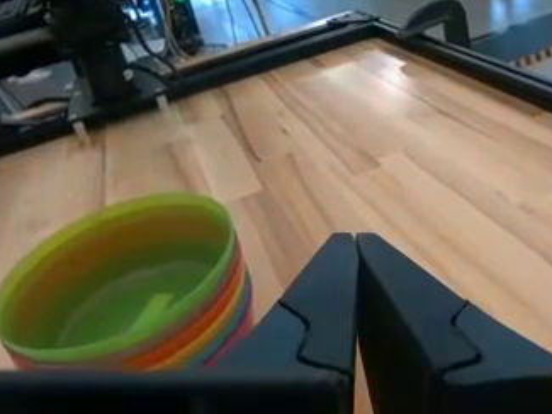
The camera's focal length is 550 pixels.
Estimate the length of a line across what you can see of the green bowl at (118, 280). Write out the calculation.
True span ≈ 11.6 cm
Opposite edges: (2, 340), (231, 225)
Apparent span = √((231 − 2)² + (340 − 225)²) = 256 px
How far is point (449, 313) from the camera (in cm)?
7.1
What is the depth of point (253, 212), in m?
0.441
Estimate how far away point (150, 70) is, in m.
0.744
